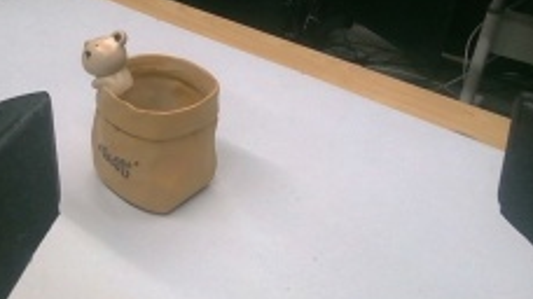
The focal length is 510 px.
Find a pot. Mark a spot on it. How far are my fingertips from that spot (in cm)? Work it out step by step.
Where the fingertips would meet: pixel (262, 111), depth: about 11.2 cm
Pot: pixel (153, 136), depth: about 29.0 cm
Ahead = object depth - fingertip depth = 29.0 - 11.2 = 17.8 cm
Right of the fingertips: about -4.8 cm
Down from the fingertips: about 2.5 cm
Total distance = sqrt(ahead^2 + right^2 + down^2) = sqrt(17.8^2 + (-4.8)^2 + 2.5^2) = 18.6 cm
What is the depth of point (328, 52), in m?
2.092
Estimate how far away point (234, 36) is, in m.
0.611
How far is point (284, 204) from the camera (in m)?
0.337
